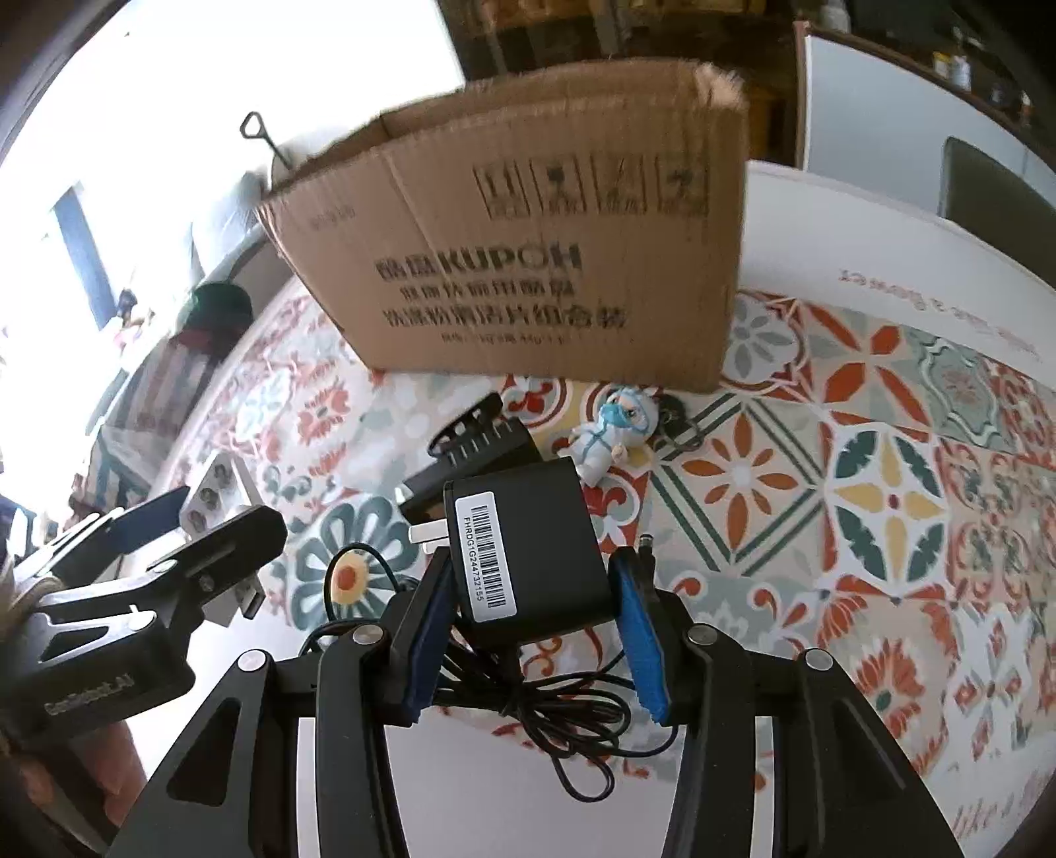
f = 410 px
(1) Would the part of the colourful patterned tile-print cloth near <863, 505> be in the half of this photo touching the neighbouring image if the neighbour went on the right?
Solution: Yes
(2) Relative to the black power adapter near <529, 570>, does the masked figurine keychain belong to the background or the foreground of the shot?
Solution: The background
